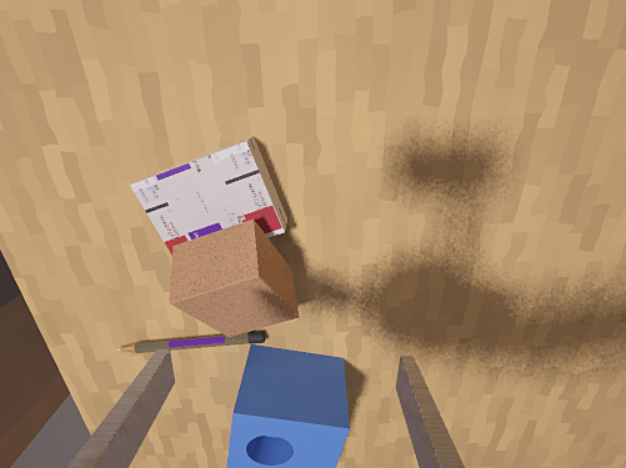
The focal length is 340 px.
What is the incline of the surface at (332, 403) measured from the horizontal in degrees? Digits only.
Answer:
90
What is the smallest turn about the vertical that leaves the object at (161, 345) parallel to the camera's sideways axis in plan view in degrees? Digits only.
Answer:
7
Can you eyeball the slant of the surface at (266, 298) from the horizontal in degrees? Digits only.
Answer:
32
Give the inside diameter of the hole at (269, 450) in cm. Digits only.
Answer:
4
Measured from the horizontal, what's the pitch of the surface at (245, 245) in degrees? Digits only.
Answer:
58
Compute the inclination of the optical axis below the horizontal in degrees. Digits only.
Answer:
67
